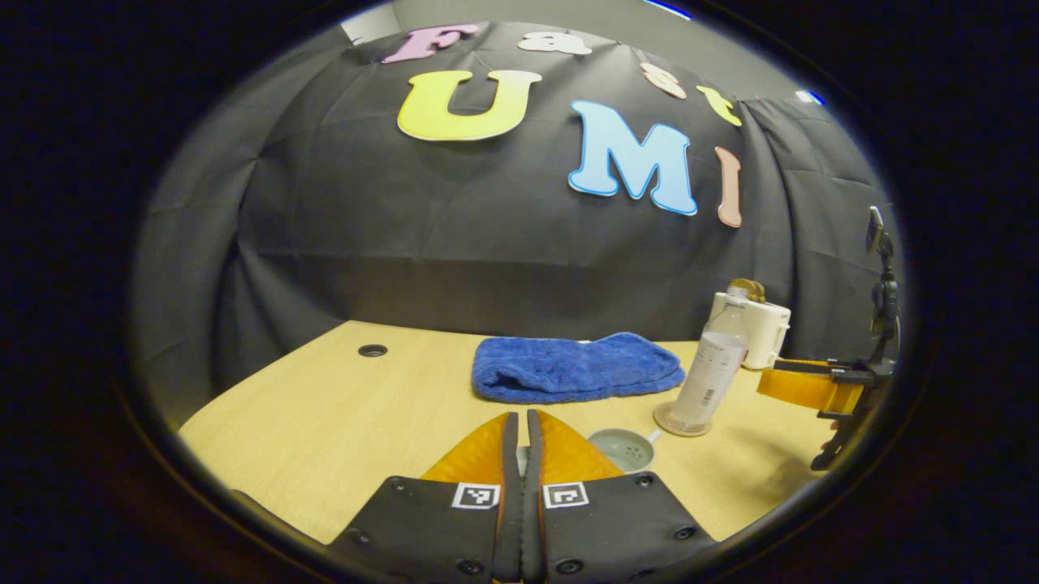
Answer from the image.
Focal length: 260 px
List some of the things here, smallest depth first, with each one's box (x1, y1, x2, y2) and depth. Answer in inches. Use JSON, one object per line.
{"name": "clear plastic bottle", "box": [654, 286, 748, 436], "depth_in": 8.8}
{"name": "blue towel", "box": [472, 333, 685, 404], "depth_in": 14.1}
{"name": "blue letter M", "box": [568, 101, 696, 216], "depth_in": 20.0}

